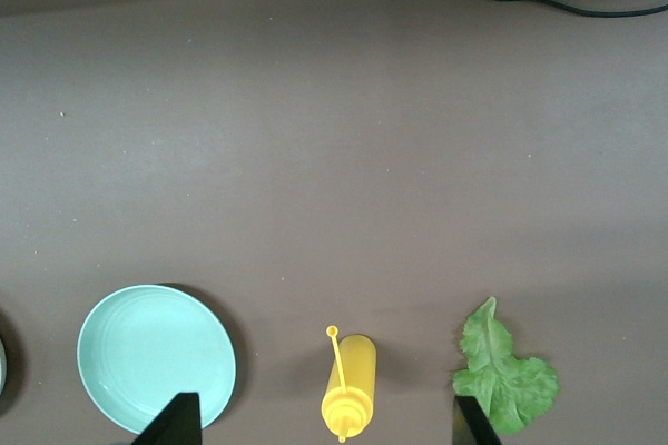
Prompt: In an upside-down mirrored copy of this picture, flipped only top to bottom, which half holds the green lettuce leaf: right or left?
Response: Right.

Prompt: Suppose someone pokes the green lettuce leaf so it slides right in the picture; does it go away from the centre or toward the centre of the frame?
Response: Away from the centre.

